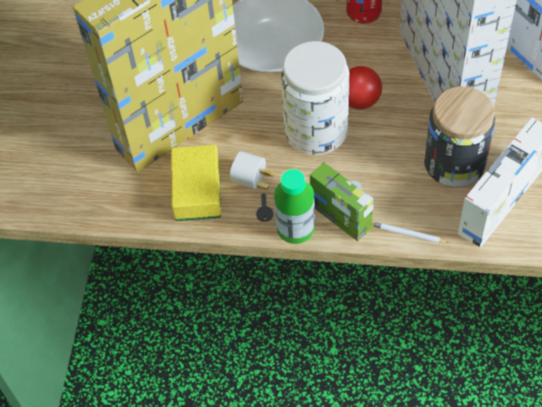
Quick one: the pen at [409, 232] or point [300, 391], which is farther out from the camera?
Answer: Point [300, 391].
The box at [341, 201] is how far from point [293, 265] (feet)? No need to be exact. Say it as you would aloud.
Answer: Three feet.
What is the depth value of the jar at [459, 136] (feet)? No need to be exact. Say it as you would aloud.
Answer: Four feet.
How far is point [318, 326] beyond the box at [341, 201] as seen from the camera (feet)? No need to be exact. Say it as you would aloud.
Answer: Three feet.
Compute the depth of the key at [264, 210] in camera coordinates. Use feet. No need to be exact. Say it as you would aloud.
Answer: Five feet.
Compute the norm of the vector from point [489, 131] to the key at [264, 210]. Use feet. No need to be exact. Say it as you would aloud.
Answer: One foot.
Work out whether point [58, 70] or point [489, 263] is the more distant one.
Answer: Point [58, 70].
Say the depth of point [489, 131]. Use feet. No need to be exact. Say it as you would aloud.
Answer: Four feet.
